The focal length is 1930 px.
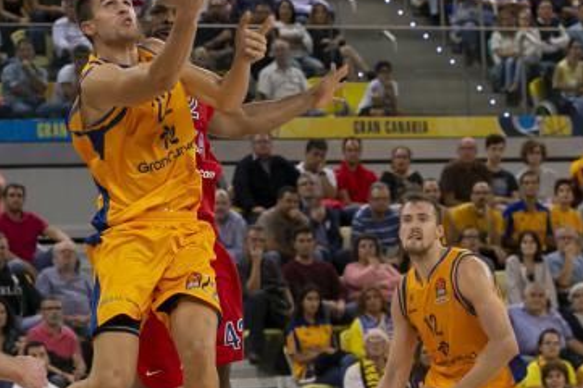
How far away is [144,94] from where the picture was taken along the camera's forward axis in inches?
291

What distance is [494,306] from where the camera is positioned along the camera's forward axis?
30.4 feet

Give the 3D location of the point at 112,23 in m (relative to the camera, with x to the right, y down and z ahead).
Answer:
(-0.74, -0.71, 7.93)

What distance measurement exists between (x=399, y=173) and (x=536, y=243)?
1500mm

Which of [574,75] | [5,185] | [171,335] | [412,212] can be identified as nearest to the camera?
[171,335]

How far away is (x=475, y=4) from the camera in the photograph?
70.4 ft

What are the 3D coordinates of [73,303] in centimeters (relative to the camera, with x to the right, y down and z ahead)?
(-184, 92, 1623)

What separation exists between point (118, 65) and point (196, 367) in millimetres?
1277

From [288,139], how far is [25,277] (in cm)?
525

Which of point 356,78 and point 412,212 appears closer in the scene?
point 412,212

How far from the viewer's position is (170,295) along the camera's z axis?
788cm

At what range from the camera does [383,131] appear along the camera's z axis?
2035 centimetres

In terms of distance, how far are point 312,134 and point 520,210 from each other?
9.00ft

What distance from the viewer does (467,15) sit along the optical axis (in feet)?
70.3

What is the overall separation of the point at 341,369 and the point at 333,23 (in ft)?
18.1

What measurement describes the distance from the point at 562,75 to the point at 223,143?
3.72 meters

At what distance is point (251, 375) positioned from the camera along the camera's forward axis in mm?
17221

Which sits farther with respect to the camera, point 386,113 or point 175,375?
point 386,113

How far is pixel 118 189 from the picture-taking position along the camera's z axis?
800 cm

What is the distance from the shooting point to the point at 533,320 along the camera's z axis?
1724cm

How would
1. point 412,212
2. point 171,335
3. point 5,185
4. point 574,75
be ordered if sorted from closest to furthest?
point 171,335 < point 412,212 < point 5,185 < point 574,75

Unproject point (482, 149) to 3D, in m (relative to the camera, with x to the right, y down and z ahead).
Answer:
(2.01, -0.47, 20.62)

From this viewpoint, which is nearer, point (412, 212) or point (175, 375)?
point (175, 375)
